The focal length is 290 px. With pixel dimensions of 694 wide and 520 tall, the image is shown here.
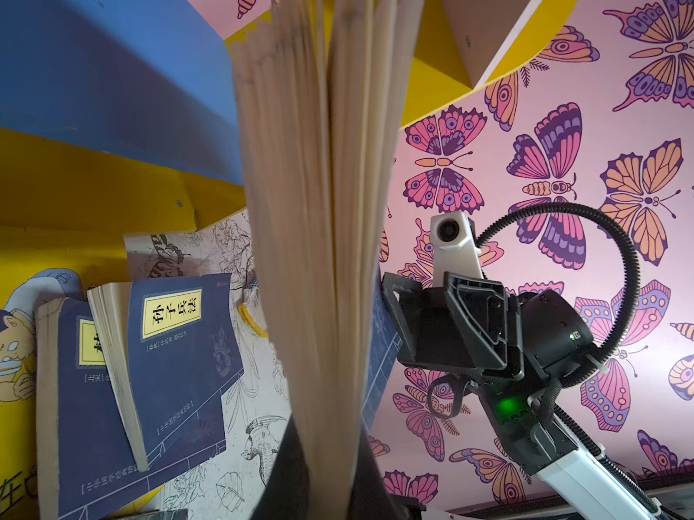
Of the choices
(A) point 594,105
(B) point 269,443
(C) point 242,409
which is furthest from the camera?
(A) point 594,105

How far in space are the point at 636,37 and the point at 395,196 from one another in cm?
53.2

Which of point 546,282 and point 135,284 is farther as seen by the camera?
point 546,282

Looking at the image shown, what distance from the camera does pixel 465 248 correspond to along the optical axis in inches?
11.45

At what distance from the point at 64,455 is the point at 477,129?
30.47 inches

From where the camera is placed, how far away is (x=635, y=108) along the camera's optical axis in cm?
61.8

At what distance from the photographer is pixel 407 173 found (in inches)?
27.18

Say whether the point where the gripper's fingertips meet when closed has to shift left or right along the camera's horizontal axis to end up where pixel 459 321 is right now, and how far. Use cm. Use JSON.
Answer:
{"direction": "right", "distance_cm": 8.5}

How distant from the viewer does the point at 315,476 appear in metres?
0.06

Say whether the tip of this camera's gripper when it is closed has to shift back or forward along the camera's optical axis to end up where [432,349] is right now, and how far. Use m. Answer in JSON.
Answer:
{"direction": "forward", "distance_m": 0.163}

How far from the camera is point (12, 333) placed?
0.560 feet

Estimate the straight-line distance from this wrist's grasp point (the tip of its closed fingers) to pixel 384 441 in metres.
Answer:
0.75

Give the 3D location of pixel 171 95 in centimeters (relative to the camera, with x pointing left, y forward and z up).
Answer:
(13.5, 21.1, 11.8)

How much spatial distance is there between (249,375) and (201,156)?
1.005ft

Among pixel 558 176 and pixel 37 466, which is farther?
pixel 558 176

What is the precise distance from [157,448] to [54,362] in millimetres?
96

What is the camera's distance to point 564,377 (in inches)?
12.16

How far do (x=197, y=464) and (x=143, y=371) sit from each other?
0.358 feet

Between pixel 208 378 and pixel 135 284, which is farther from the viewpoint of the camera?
pixel 208 378

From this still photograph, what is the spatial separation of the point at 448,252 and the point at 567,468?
231 millimetres

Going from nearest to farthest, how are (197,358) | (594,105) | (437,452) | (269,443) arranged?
(197,358) < (269,443) < (594,105) < (437,452)

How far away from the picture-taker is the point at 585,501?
0.32 m

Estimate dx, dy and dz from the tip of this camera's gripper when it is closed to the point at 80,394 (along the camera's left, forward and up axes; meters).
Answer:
(0.166, 0.083, -0.033)

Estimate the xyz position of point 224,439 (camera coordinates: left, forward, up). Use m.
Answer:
(0.137, 0.316, -0.185)

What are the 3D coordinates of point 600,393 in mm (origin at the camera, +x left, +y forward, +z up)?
(-525, 659, -260)

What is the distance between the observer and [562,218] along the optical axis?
2.131 feet

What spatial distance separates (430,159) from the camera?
0.68 metres
